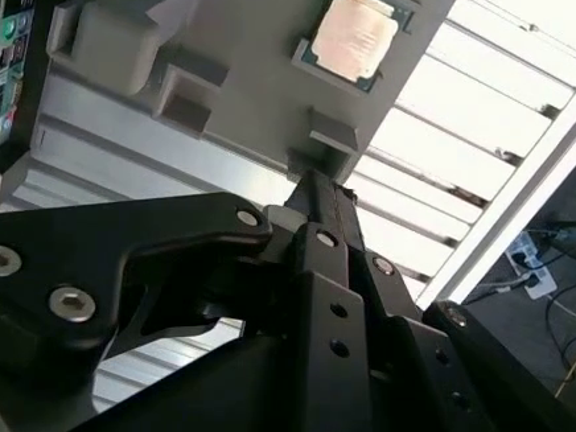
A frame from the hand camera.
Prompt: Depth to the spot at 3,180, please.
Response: 342 mm.

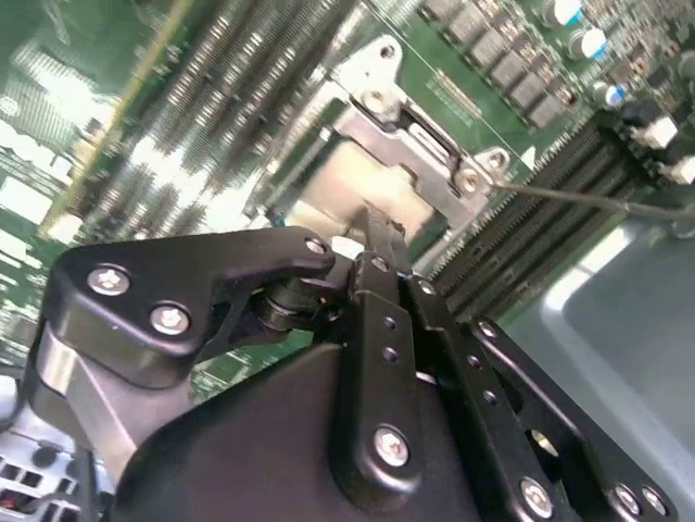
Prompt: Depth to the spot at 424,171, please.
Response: 153 mm.

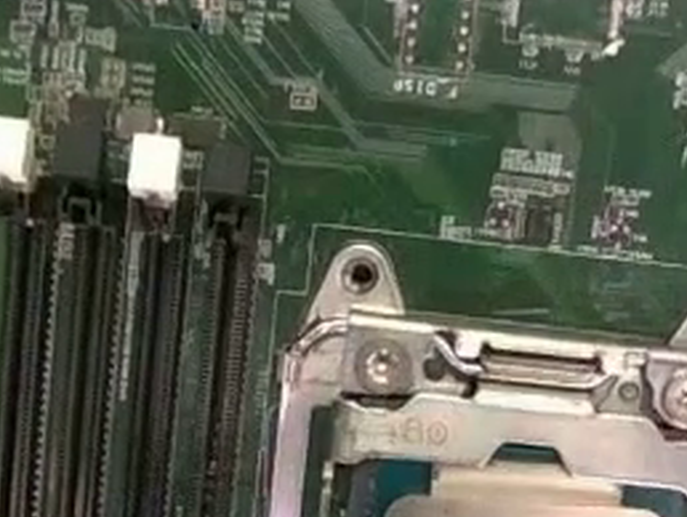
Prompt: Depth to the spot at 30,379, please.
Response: 162 mm.

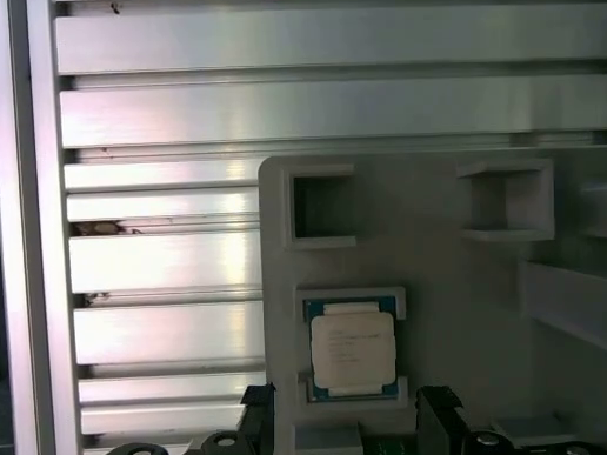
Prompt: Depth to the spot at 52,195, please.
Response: 257 mm.

